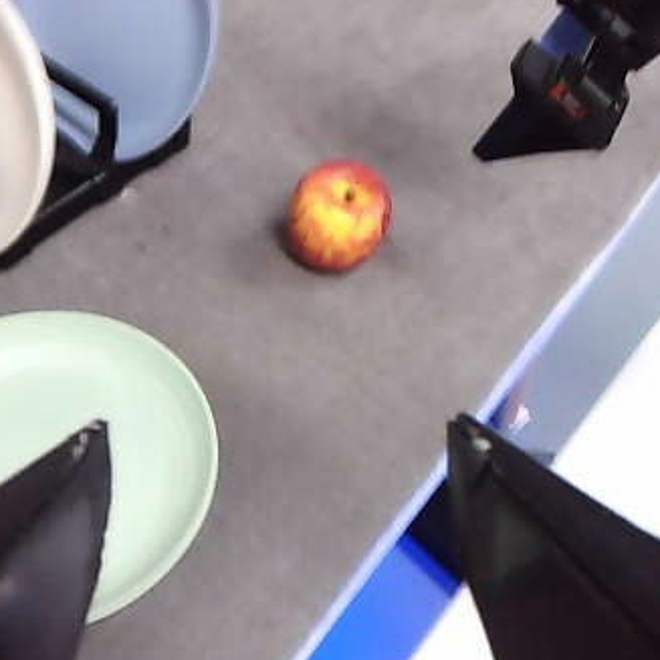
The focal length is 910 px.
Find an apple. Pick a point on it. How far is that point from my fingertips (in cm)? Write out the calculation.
Where the fingertips would meet: at (280, 448), depth ≈ 13.3 cm
Apple: at (340, 206), depth ≈ 62.7 cm
Forward = object depth - fingertip depth = 62.7 - 13.3 = 49.4 cm
Right of the fingertips ≈ 4.0 cm
Down from the fingertips ≈ -6.6 cm
Straight-line distance = √(forward² + right² + down²) = √(49.4² + 4.0² + (-6.6)²) = 50.0 cm
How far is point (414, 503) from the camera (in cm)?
55.2
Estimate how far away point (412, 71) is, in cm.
83.8
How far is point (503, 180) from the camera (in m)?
0.753
